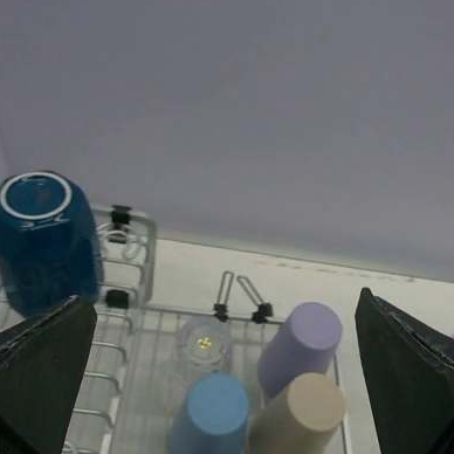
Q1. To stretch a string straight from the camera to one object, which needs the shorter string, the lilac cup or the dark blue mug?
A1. the dark blue mug

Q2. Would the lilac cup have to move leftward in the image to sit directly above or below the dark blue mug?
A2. yes

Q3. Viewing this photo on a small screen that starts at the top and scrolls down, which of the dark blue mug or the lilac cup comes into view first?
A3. the dark blue mug

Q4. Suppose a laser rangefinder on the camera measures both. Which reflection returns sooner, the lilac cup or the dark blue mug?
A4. the dark blue mug

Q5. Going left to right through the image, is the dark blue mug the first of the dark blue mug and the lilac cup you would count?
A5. yes

